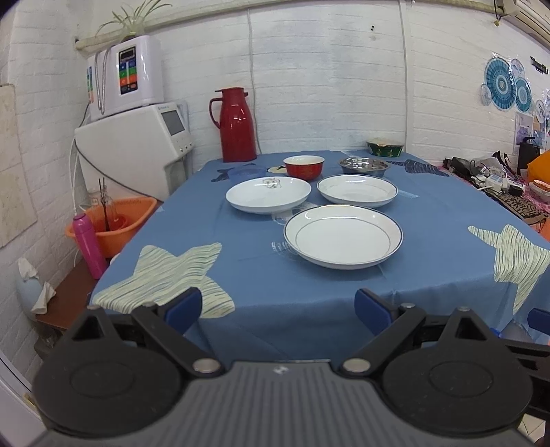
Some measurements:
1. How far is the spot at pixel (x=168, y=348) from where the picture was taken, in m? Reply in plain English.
The spot at pixel (x=168, y=348) appears at a camera distance of 0.064 m.
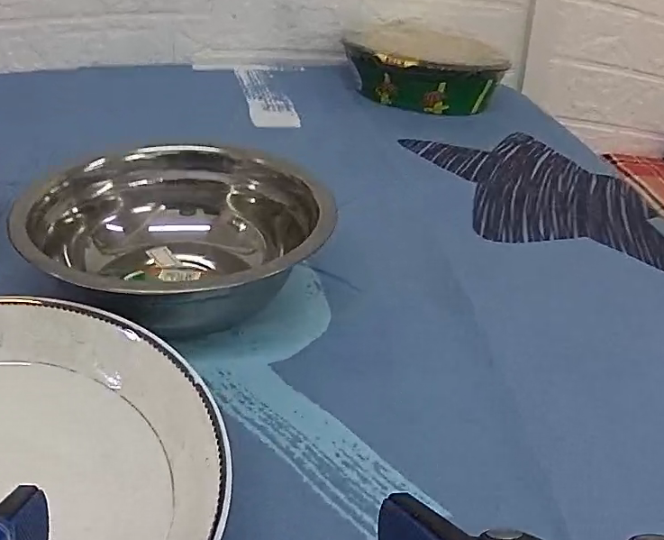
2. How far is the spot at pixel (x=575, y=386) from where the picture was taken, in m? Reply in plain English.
The spot at pixel (x=575, y=386) appears at a camera distance of 0.283 m.
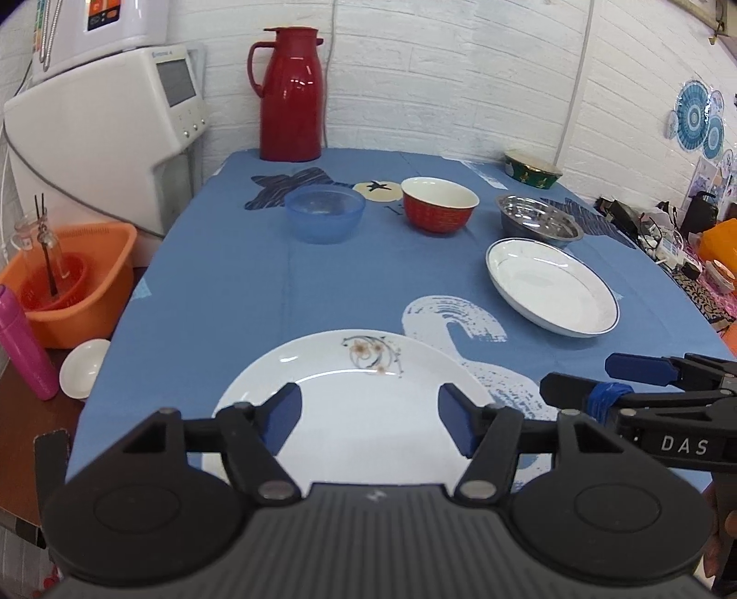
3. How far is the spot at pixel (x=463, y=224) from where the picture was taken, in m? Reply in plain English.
The spot at pixel (x=463, y=224) appears at a camera distance of 0.448 m.
